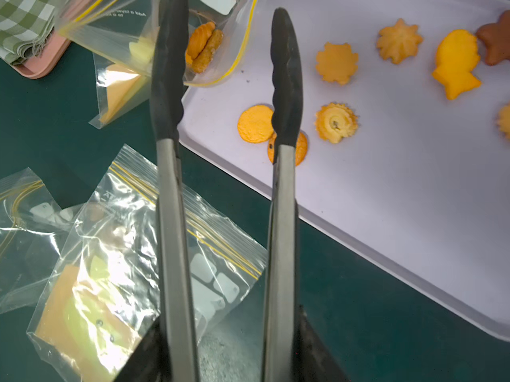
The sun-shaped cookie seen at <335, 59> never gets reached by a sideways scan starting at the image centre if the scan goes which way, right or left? left
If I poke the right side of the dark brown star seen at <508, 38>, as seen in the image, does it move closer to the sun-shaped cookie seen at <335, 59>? yes
